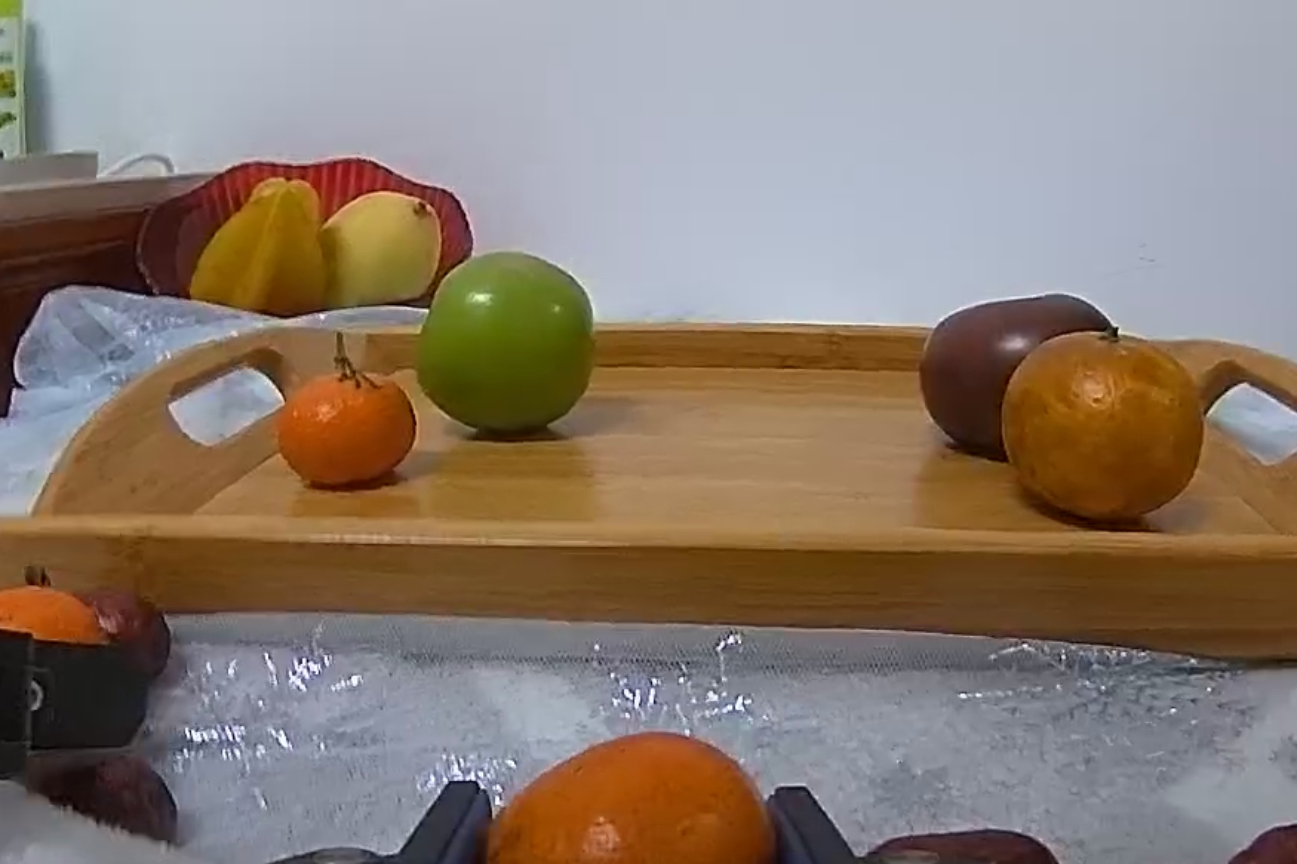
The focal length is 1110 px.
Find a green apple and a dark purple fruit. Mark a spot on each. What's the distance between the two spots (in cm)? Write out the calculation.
Green apple: pixel (506, 341), depth ≈ 33.3 cm
Dark purple fruit: pixel (976, 347), depth ≈ 31.5 cm
Gap across the image ≈ 14.1 cm
Depth gap = 33.3 - 31.5 = 1.8 cm
Distance = sqrt(gap across the image^2 + depth gap^2) = sqrt(14.1^2 + 1.8^2) = 14.2 cm
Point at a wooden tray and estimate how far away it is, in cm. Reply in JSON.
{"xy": [735, 474], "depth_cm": 31.4}
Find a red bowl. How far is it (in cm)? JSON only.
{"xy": [177, 234], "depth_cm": 66.9}
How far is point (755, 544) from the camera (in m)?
0.214
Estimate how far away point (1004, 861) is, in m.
0.127
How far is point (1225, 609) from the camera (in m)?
0.207
